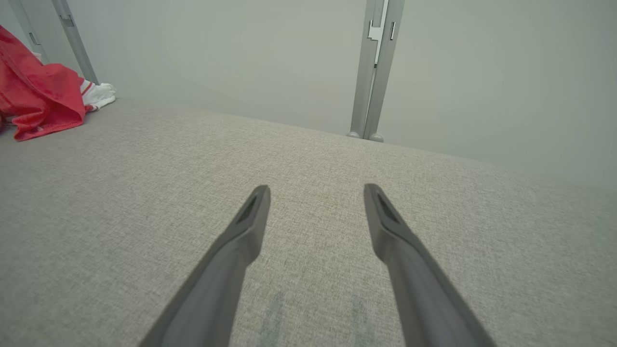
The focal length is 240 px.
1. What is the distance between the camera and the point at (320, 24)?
approx. 48.6 centimeters
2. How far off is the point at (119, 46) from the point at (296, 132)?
approx. 67.5 centimeters
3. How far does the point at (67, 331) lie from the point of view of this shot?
approx. 11.5 centimeters
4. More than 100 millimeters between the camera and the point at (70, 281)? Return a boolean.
true
